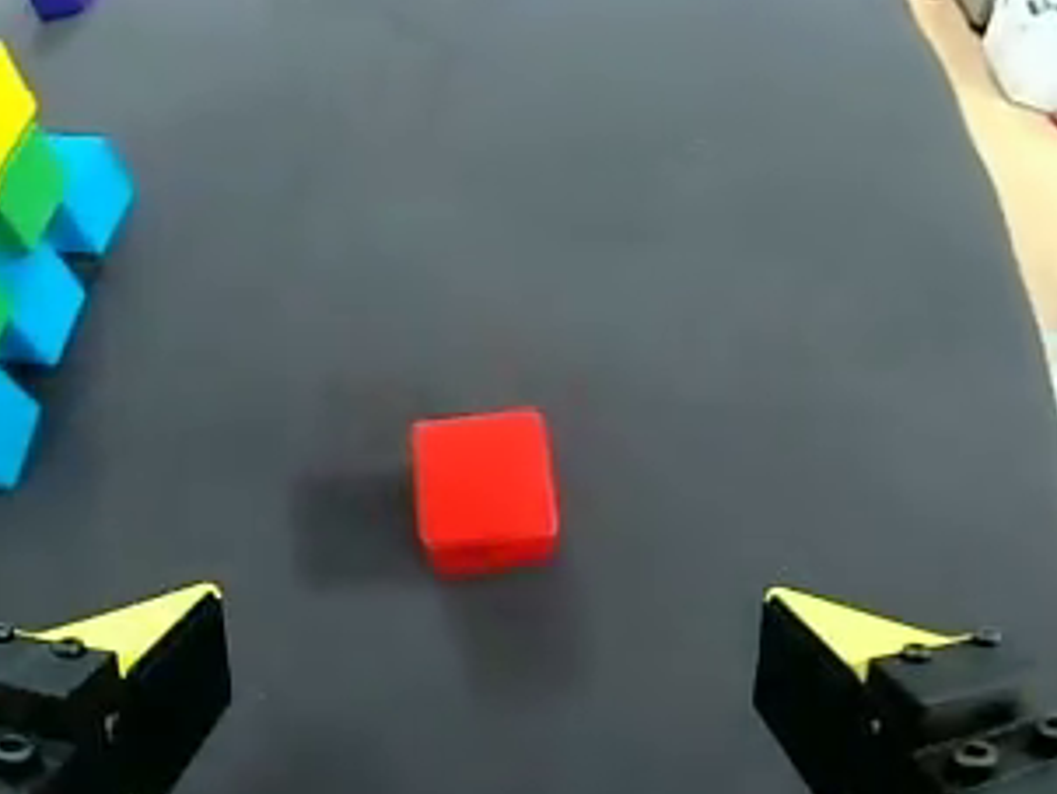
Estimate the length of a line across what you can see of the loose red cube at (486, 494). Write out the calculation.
Real size: about 3.1 cm
Edge pixels: (414, 502), (554, 487)
Size in the image = sqrt((554 - 414)^2 + (502 - 487)^2) = 141 px
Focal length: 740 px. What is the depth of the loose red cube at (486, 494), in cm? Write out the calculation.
Distance = focal length * real size / size in the image = 740 * 3.1 / 141 = 16.3 cm
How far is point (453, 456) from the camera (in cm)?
16.8
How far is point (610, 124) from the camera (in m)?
0.262
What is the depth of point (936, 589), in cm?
17.0
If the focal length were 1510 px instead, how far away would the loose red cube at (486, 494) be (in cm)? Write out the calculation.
Distance = focal length * real size / size in the image = 1510 * 3.1 / 141 = 33.2 cm
